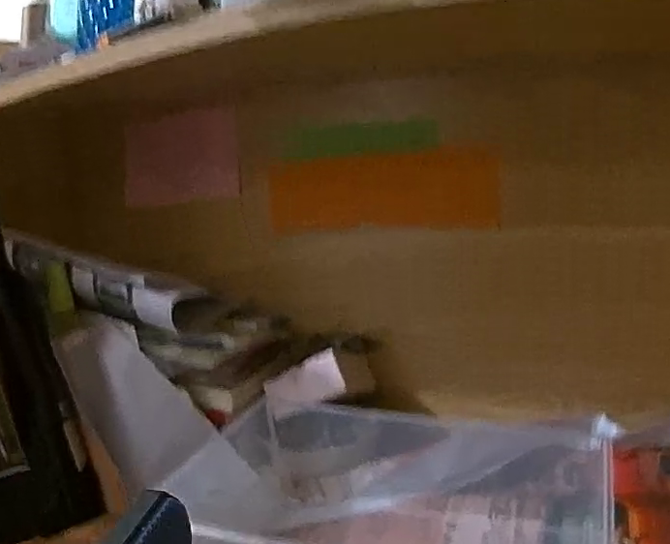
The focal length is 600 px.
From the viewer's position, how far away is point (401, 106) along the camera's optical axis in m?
0.48

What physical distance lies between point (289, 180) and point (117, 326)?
199mm

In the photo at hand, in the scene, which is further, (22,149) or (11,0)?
(11,0)

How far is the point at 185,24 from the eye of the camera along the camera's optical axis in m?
0.30

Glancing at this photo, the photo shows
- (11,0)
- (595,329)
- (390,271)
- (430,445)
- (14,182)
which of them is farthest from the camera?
(11,0)

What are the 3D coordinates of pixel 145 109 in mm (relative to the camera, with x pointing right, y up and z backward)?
(-199, 168, -583)

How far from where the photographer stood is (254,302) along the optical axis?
1.908ft

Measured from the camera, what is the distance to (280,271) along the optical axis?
22.16 inches

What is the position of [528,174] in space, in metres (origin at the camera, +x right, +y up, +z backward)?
(0.151, 0.080, -0.454)

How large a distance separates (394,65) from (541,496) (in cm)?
34.5

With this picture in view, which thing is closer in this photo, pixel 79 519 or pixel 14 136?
pixel 79 519

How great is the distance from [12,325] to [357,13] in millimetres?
346

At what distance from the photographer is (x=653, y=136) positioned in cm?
40.4

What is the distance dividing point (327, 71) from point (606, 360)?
324 mm

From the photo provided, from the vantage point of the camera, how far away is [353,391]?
48.8 centimetres

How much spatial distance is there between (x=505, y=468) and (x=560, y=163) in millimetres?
239

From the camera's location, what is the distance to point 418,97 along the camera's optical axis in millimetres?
477

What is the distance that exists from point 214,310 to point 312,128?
18.4 cm

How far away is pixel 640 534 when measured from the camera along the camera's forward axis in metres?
0.35

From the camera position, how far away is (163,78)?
40.4cm

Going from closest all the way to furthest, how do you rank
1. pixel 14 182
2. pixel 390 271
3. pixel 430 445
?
pixel 430 445
pixel 390 271
pixel 14 182

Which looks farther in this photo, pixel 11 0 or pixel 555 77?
pixel 11 0

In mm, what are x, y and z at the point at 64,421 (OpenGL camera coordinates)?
(-225, -114, -442)
